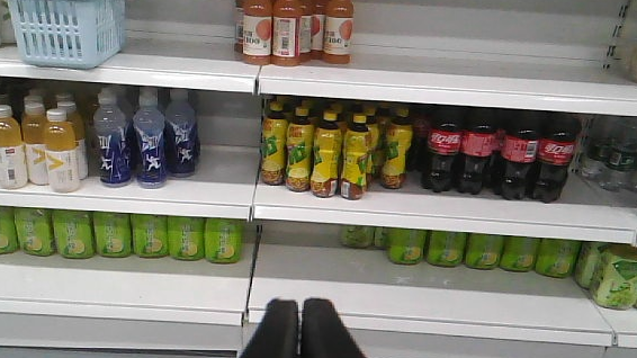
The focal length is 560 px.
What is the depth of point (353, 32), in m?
1.433
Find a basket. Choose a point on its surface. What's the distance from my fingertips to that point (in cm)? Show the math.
Where the fingertips would meet: at (299, 340), depth ≈ 12.0 cm
Basket: at (68, 16), depth ≈ 105.5 cm
Ahead = object depth - fingertip depth = 105.5 - 12.0 = 93.5 cm
Right of the fingertips ≈ -43.3 cm
Down from the fingertips ≈ -37.8 cm
Straight-line distance = sqrt(ahead^2 + right^2 + down^2) = sqrt(93.5^2 + (-43.3)^2 + (-37.8)^2) = 109.8 cm
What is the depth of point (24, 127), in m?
1.243
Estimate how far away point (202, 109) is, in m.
1.545
